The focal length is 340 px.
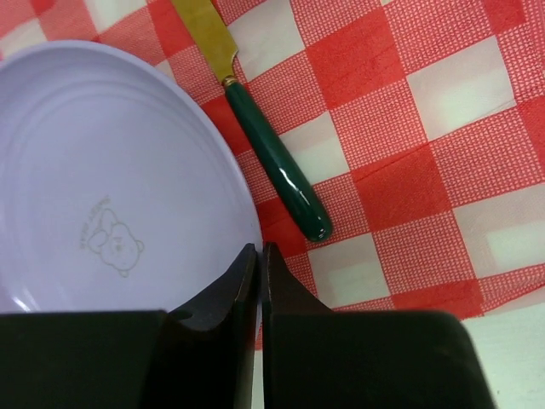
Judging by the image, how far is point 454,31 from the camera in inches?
4.88

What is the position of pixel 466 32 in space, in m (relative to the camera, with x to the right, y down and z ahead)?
(0.071, -0.064, 0.123)

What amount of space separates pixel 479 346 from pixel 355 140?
0.364ft

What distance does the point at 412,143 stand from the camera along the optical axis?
5.33 inches

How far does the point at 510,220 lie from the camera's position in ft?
0.402

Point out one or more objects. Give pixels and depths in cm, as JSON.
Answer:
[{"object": "knife", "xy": [272, 163], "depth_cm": 15.0}, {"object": "plate", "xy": [111, 188], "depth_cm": 18.2}]

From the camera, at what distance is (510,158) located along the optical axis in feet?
0.399

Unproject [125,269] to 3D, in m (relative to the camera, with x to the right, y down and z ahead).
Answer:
(-0.084, 0.035, 0.190)

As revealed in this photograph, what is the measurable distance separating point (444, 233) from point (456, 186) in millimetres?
19

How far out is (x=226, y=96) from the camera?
15.4 cm

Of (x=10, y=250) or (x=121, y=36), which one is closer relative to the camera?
(x=121, y=36)

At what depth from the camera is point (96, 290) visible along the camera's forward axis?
19.9cm

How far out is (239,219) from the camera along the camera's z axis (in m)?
0.160

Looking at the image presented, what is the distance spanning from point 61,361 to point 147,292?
0.168 m

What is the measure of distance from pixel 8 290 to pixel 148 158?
14.2 cm

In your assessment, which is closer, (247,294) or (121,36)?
(247,294)

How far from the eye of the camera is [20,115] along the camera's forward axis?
186mm

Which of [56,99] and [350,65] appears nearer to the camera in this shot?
[350,65]
